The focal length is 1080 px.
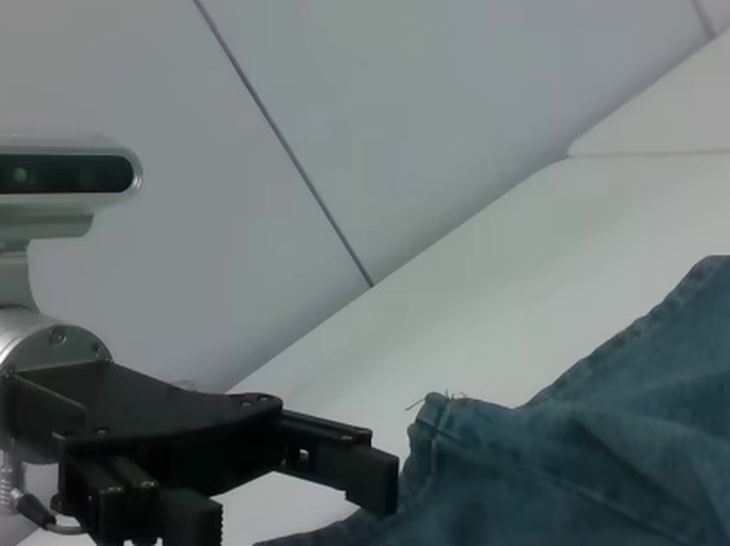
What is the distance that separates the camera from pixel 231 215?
86.0 cm

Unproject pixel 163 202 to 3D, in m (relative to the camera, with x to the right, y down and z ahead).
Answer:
(-0.158, -0.055, 0.839)

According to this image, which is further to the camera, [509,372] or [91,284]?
[91,284]

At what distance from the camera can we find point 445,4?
90.0 cm

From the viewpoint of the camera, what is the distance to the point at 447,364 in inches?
26.67

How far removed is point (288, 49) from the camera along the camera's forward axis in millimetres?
860

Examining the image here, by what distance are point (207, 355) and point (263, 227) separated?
0.113 meters

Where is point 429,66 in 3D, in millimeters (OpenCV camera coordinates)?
(54, -173, 904)

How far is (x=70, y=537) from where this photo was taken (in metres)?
0.760

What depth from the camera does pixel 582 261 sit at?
706mm

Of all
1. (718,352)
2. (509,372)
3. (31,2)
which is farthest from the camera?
(31,2)

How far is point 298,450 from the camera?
394 mm

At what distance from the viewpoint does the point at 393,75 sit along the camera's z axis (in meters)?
0.894

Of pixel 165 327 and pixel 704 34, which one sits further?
pixel 704 34

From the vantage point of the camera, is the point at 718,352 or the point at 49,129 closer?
the point at 718,352

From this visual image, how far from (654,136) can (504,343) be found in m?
0.275

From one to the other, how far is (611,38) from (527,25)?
8.3 centimetres

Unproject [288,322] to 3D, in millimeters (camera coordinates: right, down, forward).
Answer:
(-63, 41, 888)

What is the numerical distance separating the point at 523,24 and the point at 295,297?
0.305 meters

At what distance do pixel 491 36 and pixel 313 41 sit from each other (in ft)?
0.522

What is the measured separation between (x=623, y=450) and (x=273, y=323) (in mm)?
480

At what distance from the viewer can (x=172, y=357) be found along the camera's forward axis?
85.8 cm

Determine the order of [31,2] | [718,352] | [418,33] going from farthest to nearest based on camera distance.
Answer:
[418,33]
[31,2]
[718,352]
